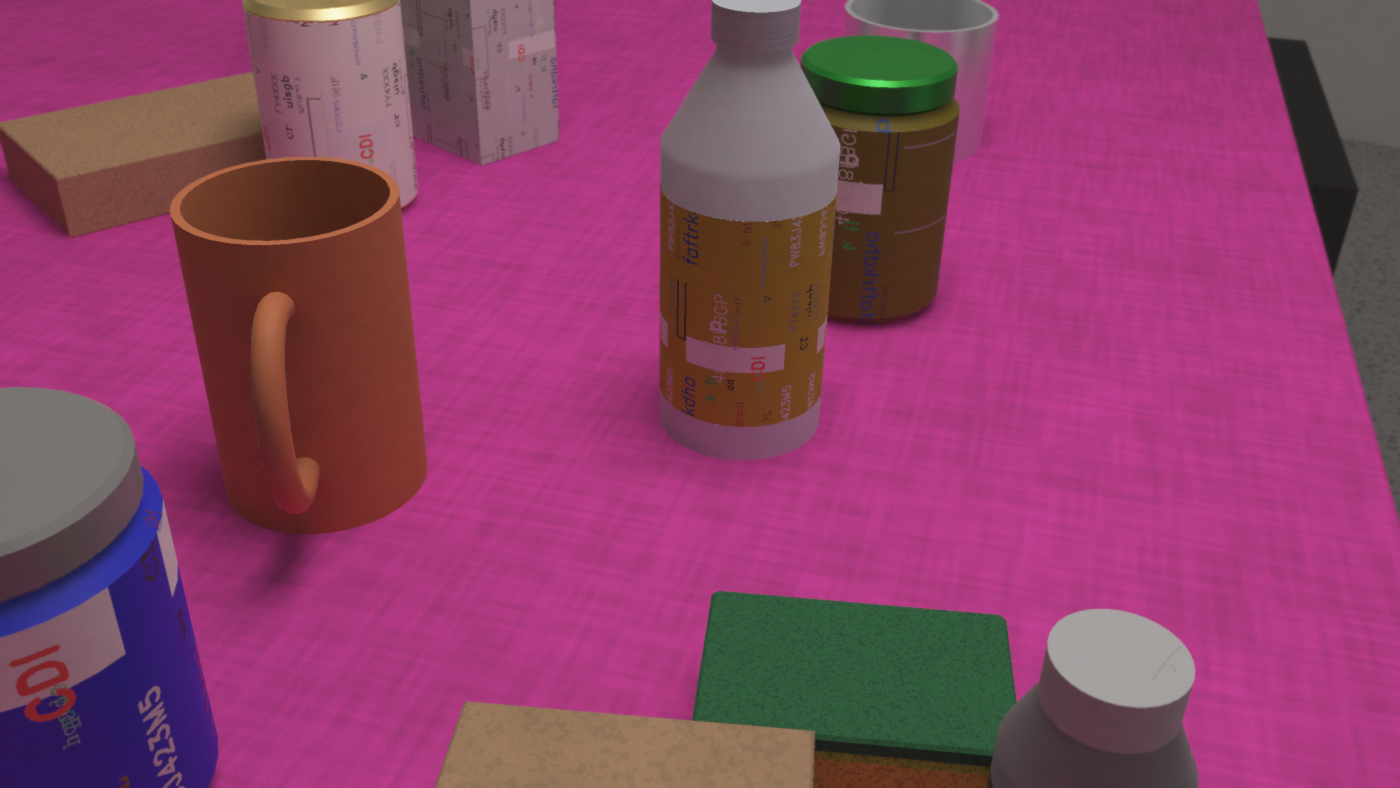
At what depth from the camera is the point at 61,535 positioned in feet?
0.970

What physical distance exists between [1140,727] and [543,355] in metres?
0.352

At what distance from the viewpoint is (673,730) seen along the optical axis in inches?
13.19

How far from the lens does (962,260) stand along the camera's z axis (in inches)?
26.19

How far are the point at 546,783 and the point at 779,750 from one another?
57 millimetres

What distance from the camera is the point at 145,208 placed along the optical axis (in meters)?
0.684

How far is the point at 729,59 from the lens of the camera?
1.490 feet

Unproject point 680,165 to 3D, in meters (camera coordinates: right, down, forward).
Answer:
(-0.007, -0.078, 0.463)

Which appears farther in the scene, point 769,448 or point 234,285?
point 769,448

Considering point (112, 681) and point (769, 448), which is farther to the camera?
point (769, 448)

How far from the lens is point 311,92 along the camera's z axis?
64.3cm

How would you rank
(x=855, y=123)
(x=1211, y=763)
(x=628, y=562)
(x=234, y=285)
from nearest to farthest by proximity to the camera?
(x=1211, y=763), (x=234, y=285), (x=628, y=562), (x=855, y=123)

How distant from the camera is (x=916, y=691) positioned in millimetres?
364

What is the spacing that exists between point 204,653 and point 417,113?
43.8 centimetres

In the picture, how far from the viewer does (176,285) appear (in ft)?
2.053

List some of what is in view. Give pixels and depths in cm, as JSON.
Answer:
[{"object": "bottle", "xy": [746, 243], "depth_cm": 46.5}, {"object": "box", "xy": [131, 151], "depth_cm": 68.1}]

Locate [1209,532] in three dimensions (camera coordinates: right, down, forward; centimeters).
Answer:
(18.1, 4.9, 47.9)

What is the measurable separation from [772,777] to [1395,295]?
95.24 inches
